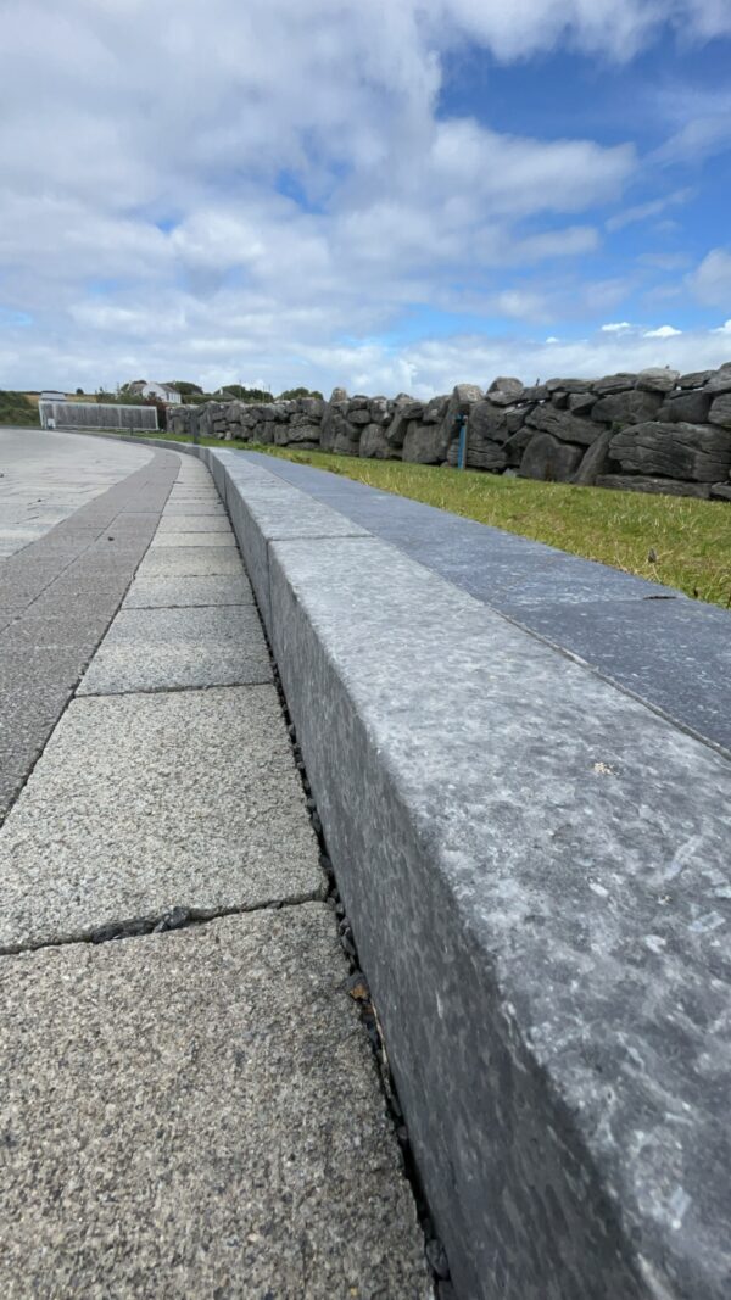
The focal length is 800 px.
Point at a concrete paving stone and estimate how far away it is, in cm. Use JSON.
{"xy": [178, 651], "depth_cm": 157.4}
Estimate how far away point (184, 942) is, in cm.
85.1
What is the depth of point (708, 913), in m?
0.566
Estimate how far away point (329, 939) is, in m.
0.862
